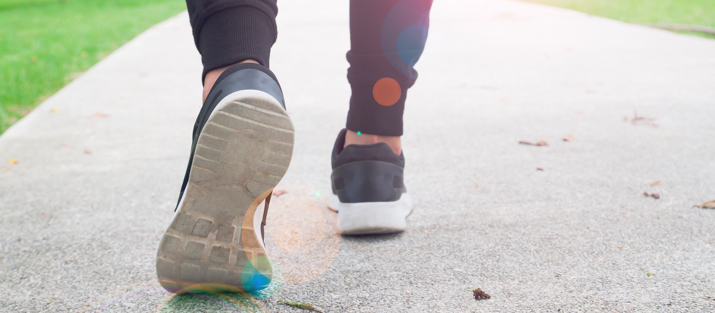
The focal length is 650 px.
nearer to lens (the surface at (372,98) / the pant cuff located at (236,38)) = pant cuff located at (236,38)
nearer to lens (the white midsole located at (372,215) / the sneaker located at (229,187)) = sneaker
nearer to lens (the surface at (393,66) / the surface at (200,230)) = surface at (200,230)
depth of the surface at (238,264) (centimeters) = 63.9
